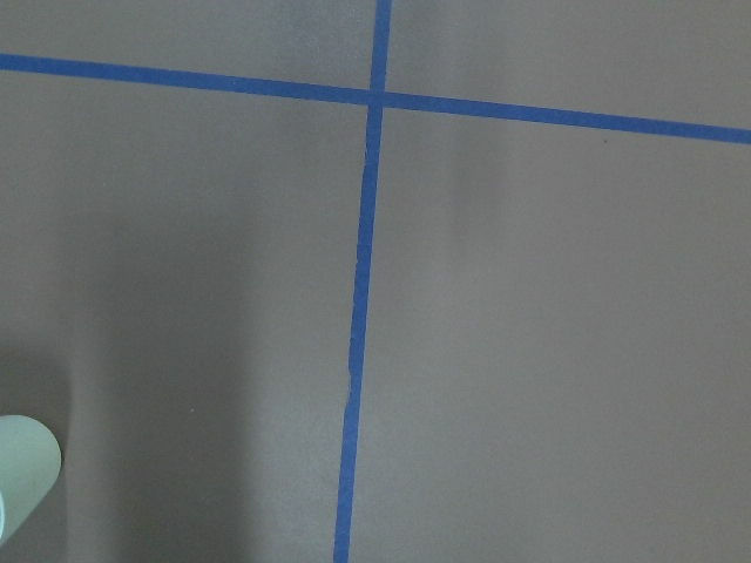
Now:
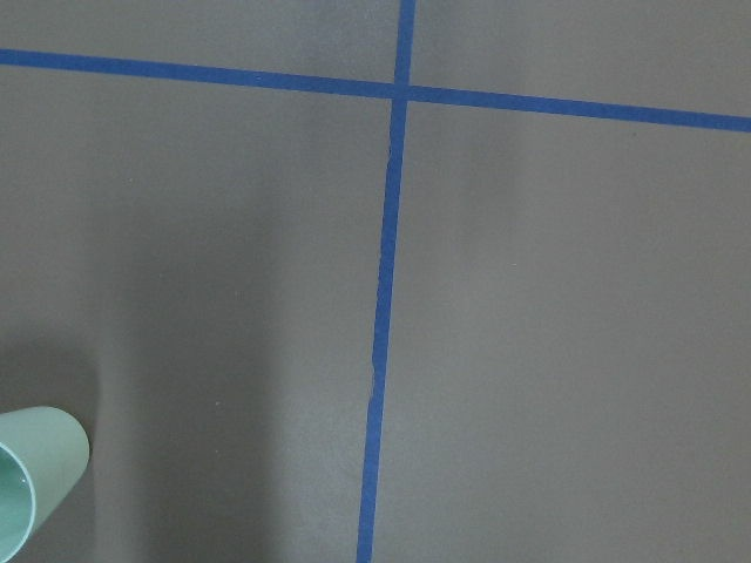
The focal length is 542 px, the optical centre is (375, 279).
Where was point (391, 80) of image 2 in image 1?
[367, 86]
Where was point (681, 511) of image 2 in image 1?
[652, 512]
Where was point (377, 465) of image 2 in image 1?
[353, 470]
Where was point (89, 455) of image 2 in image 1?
[61, 465]
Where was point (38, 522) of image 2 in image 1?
[7, 534]
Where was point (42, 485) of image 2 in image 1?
[11, 495]
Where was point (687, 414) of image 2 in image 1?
[658, 417]
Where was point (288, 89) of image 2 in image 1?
[263, 95]
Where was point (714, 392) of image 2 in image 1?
[684, 394]
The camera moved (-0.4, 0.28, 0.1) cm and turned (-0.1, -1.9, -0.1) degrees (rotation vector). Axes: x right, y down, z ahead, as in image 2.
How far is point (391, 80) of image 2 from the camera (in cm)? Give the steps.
In image 1: (367, 86)
Lens distortion: small
Without the rotation = (367, 86) rotated by (0.1, 1.9, 0.1) degrees = (385, 85)
Disparity in x = 385 - 391 = -6 px, too small to triangulate
Depth by eye ~ 35.6 cm
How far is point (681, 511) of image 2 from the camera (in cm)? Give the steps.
In image 1: (652, 512)
Lens distortion: small
Without the rotation = (652, 512) rotated by (0.1, 1.9, 0.1) degrees = (674, 516)
Disparity in x = 674 - 681 = -7 px, too small to triangulate
Depth by eye ~ 37.6 cm
